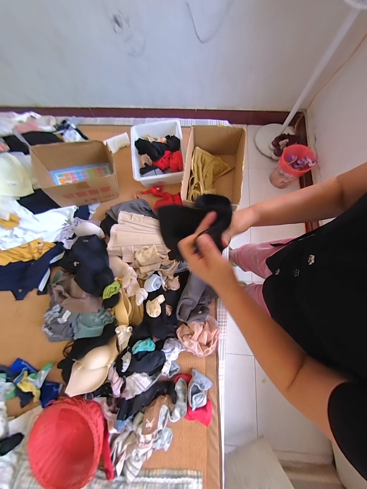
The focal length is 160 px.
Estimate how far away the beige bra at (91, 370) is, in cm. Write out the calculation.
Edge pixels: (64, 391), (118, 352)
True span ≈ 26.8 cm
Span in the image = sqrt((118 - 64)^2 + (391 - 352)^2) = 67 px
Distance from the camera = focal length * true span / span in the image = 160 * 26.8 / 67 = 64.0 cm
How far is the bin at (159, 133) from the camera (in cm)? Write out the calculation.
Edge pixels: (154, 122), (154, 185)
True span ≈ 35.7 cm
Span in the image = 185 - 122 = 63 px
Distance from the camera = focal length * true span / span in the image = 160 * 35.7 / 63 = 90.7 cm
